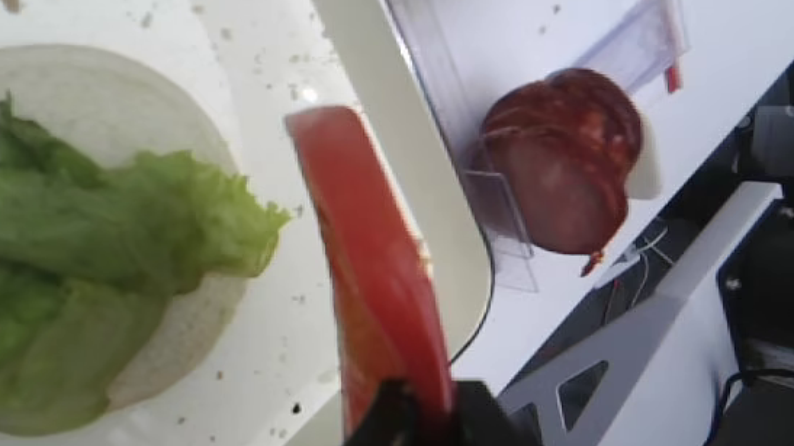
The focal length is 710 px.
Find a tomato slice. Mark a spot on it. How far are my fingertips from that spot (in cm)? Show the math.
Where the fingertips would meet: pixel (435, 431), depth: about 12.1 cm
Tomato slice: pixel (391, 337), depth: about 10.7 cm
Forward = object depth - fingertip depth = 10.7 - 12.1 = -1.4 cm
Right of the fingertips: about -0.7 cm
Down from the fingertips: about -1.7 cm
Total distance = sqrt(forward^2 + right^2 + down^2) = sqrt((-1.4)^2 + (-0.7)^2 + (-1.7)^2) = 2.3 cm
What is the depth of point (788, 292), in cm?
39.3
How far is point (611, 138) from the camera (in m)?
0.251
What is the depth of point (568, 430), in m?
0.463
